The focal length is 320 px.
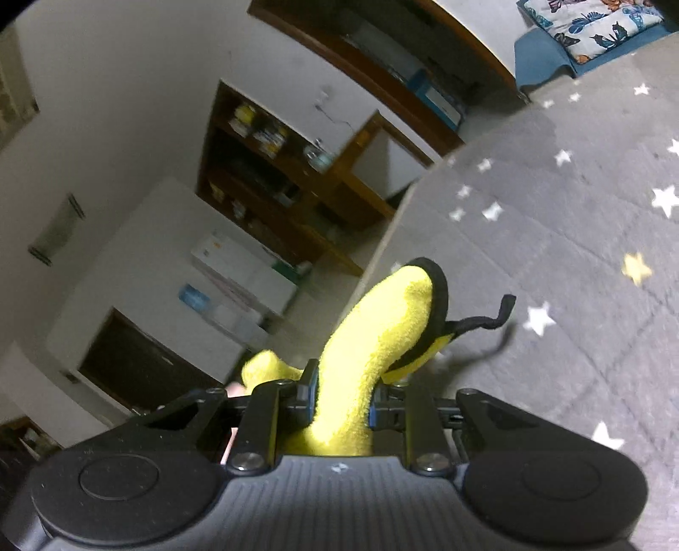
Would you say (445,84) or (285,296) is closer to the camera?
(445,84)

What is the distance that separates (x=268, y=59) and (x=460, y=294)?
2.577 meters

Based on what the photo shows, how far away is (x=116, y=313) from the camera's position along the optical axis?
11.013 feet

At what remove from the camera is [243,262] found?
392.9 cm

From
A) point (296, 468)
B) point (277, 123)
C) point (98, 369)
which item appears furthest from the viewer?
point (98, 369)

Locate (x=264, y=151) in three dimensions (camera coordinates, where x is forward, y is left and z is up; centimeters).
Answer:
(293.8, 79.8, 147.0)

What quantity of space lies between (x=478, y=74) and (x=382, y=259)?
372.7 cm

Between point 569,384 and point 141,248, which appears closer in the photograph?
point 569,384

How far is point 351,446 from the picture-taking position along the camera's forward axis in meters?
0.089

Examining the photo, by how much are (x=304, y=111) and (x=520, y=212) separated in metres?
2.531

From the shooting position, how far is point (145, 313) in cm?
353.9

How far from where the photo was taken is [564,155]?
181 millimetres

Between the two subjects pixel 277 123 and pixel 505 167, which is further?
pixel 277 123

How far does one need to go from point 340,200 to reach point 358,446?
2.977 m

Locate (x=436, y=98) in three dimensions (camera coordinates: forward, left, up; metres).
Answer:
(2.529, -0.916, 1.894)

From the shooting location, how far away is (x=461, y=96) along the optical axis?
2889mm

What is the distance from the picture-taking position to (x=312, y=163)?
230.8 cm

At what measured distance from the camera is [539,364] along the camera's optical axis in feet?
0.399

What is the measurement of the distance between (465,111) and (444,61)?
0.782 metres

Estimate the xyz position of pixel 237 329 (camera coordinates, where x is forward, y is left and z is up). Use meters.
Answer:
(3.952, 1.363, -0.465)

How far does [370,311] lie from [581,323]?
0.098 meters

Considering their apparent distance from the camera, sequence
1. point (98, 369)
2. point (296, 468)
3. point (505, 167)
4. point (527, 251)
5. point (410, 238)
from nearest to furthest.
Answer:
point (296, 468)
point (527, 251)
point (505, 167)
point (410, 238)
point (98, 369)

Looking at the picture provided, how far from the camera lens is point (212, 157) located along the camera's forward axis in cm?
335.2
